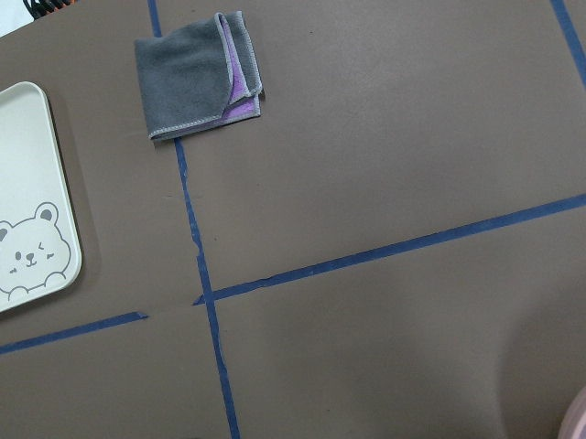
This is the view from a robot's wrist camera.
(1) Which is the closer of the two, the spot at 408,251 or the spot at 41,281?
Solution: The spot at 408,251 is in front.
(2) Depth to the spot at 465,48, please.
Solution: Estimated at 40.7 cm.
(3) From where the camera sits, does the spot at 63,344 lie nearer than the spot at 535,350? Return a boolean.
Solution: False
